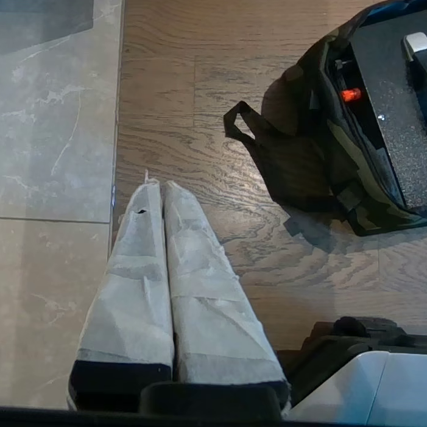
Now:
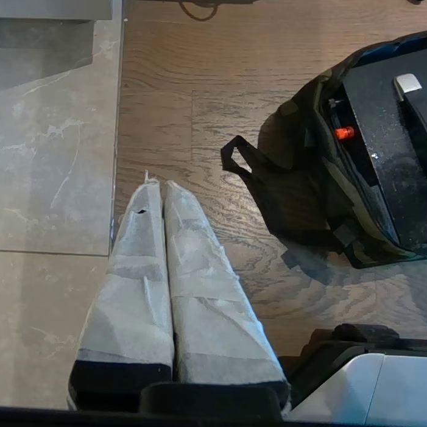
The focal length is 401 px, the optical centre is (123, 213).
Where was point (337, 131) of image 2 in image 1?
[343, 93]
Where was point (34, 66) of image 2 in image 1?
[33, 31]
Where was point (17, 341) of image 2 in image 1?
[19, 307]
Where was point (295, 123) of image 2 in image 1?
[300, 87]
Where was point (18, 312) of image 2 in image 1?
[19, 279]
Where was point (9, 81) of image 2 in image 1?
[8, 47]
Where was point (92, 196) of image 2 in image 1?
[93, 163]
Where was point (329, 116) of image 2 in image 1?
[335, 78]
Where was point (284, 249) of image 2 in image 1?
[286, 216]
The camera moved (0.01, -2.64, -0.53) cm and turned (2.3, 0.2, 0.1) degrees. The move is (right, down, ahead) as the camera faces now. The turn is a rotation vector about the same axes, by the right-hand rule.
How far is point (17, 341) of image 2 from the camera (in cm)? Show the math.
In image 1: (19, 307)
Lens distortion: small
With the camera's turn undone = (19, 307) rotated by (-2.3, -0.2, -0.1) degrees = (17, 324)
Shift in y = 324 − 341 = -17 px
Pixels from centre = 324 − 213 = 111 px
Depth = (focal length × move down − pixels from centre × move ahead) / shift = (401 × (-2.64) − 111 × (-0.53)) / (-17) = (-1058.64 − (-58.83)) / (-17) = -999.81 / (-17) = 58.8 cm
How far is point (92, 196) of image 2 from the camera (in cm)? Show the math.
In image 1: (93, 163)
Lens distortion: small
With the camera's turn undone = (93, 163) rotated by (-2.3, -0.2, -0.1) degrees = (92, 179)
Shift in y = 179 − 196 = -17 px
Pixels from centre = 179 − 213 = -34 px
Depth = (focal length × move down − pixels from centre × move ahead) / shift = (401 × (-2.64) − (-34) × (-0.53)) / (-17) = (-1058.64 − 18.02) / (-17) = -1076.66 / (-17) = 63.3 cm
